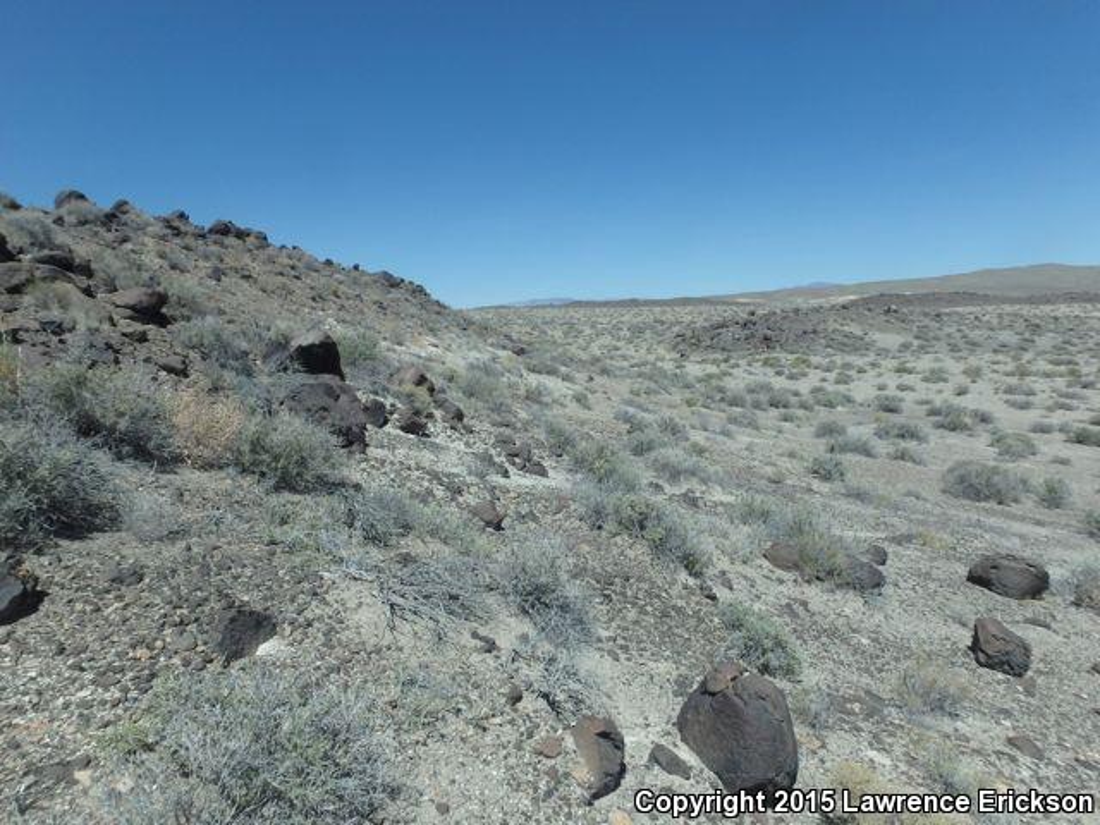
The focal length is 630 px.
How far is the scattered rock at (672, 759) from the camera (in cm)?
385.9
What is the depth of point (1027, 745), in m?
4.61
